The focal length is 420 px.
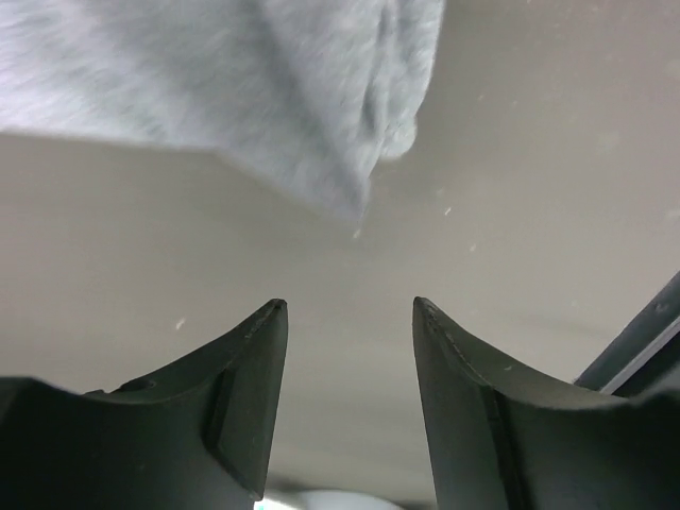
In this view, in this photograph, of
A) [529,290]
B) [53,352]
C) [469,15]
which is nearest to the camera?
[469,15]

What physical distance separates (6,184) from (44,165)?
2.5 cm

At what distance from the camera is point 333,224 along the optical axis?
0.182 m

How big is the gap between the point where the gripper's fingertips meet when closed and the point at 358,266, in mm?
48

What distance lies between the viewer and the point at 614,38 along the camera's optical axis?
0.130 meters

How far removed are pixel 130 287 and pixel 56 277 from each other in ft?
0.130

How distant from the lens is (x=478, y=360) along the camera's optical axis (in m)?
0.089

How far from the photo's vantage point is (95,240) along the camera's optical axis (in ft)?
0.651

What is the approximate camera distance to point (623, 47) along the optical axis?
131 mm

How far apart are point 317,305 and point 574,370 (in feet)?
0.489

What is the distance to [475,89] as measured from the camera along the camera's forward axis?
0.142m

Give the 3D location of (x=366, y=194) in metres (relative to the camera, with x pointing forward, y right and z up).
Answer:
(0.171, 0.008, 0.025)

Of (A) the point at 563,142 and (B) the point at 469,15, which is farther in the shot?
(A) the point at 563,142

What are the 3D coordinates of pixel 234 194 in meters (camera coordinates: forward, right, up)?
(0.176, -0.047, 0.026)

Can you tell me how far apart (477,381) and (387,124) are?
0.102 m

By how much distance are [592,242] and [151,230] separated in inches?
7.77

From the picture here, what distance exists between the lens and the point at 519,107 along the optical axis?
14.5cm

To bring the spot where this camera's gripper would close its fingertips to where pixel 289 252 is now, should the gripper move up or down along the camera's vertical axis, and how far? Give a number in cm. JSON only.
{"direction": "up", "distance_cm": 2.1}

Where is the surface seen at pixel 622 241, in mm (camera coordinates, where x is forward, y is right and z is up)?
(176, 119, 6)

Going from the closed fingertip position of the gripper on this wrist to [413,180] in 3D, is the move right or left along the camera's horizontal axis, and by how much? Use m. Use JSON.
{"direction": "right", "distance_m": 0.026}

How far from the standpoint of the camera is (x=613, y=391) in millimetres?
245

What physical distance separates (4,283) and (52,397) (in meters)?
0.241

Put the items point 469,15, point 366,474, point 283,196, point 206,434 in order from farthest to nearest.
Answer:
point 366,474
point 283,196
point 469,15
point 206,434

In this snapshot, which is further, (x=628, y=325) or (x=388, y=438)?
(x=388, y=438)

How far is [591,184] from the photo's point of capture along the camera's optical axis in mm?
161

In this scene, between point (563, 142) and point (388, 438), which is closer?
point (563, 142)

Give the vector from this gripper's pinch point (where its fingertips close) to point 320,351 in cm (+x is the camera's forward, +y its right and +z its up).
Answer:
(8.7, -1.5, -3.5)
